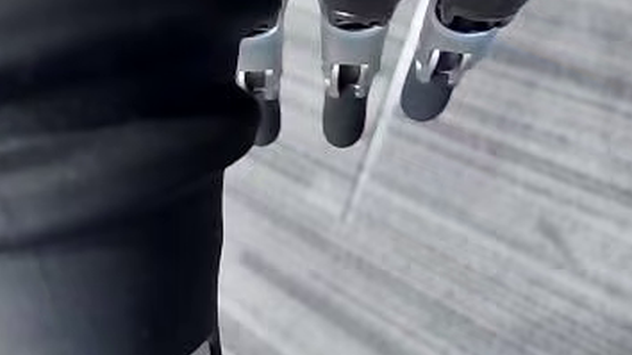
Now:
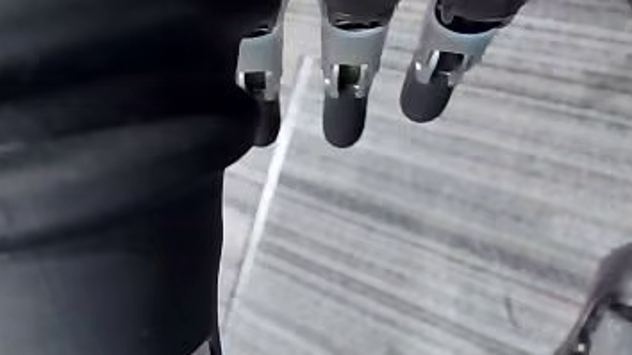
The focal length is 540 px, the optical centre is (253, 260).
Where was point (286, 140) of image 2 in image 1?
out of view
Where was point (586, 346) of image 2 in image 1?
out of view
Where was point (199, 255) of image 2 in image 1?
on the gripper
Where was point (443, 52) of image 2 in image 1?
on the gripper
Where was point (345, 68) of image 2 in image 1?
on the gripper
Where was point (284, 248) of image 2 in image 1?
hidden
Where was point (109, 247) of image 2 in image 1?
on the gripper
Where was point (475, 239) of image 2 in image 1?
out of view
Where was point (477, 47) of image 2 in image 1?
on the gripper
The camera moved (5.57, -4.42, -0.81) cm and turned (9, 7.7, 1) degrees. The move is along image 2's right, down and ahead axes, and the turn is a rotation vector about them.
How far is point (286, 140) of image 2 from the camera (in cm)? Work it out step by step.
Same point in image 1: out of view, so can't triangulate
Depth ≈ 56.1 cm
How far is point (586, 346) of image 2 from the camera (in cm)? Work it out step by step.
Same point in image 1: out of view, so can't triangulate
Depth ≈ 40.3 cm
